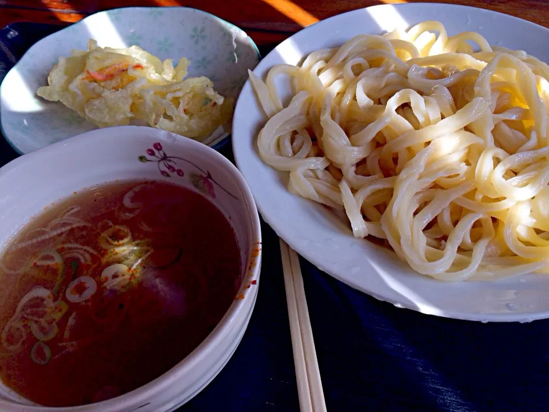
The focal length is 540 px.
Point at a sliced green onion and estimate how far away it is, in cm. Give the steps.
Position in the image: (36, 296)
Edge pixels: (17, 305), (51, 293)
Apparent span = √((51 − 17)² + (305 − 293)²) = 36 px
Real span ≈ 1.7 cm
Distance = focal length × real span / apparent span = 540 × 1.7 / 36 = 25.5 cm
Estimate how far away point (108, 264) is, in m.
0.27
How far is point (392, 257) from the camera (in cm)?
34.1
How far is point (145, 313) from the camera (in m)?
0.25
